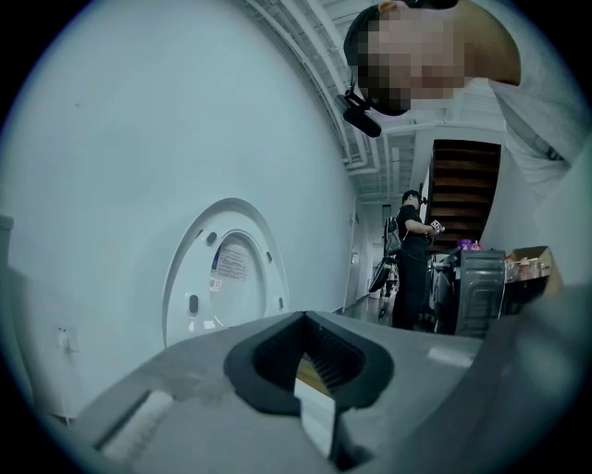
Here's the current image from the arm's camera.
[INFO] camera depth of the person located at (x=413, y=265): 1121 mm.
[INFO] depth reading for the point at (x=186, y=148): 339 mm.
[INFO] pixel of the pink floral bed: Not found.
